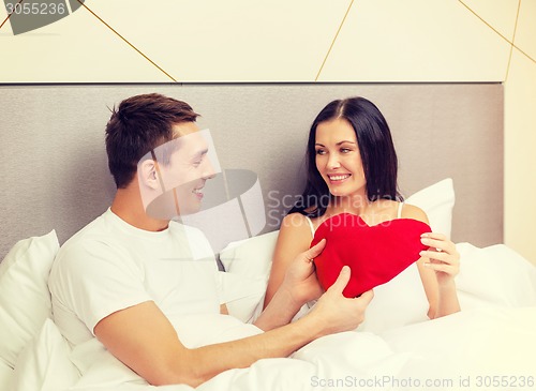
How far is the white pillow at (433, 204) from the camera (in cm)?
197.9
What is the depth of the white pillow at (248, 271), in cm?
166.8
